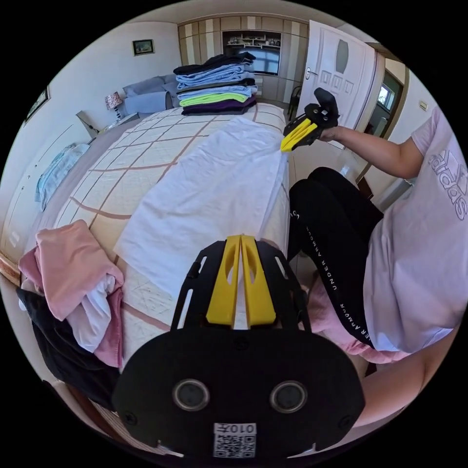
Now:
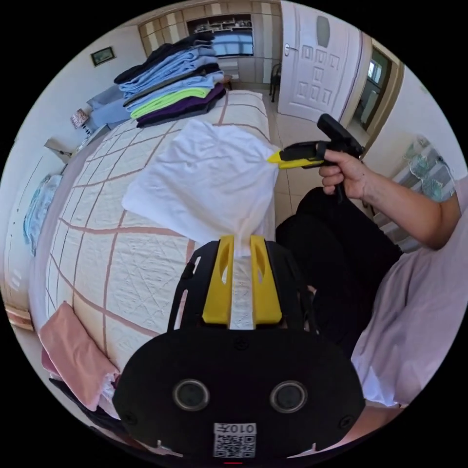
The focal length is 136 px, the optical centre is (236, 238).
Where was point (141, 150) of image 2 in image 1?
[188, 128]
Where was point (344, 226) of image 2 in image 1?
[341, 193]
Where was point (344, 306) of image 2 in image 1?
[348, 245]
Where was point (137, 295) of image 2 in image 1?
[186, 198]
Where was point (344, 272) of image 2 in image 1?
[343, 219]
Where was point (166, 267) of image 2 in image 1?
[218, 182]
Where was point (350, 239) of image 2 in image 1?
[346, 201]
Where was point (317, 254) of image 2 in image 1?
[321, 204]
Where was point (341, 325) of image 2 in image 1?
[348, 262]
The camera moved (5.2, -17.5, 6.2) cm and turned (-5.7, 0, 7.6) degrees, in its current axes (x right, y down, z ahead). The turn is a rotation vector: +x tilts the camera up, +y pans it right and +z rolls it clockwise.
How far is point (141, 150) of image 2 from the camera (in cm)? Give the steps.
Match in image 1: (188, 128)
Lens distortion: too large to triangulate
Depth by eye: about 30.4 cm
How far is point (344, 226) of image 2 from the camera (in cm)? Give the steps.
Match in image 1: (341, 193)
Lens distortion: too large to triangulate
Depth by eye: about 23.6 cm
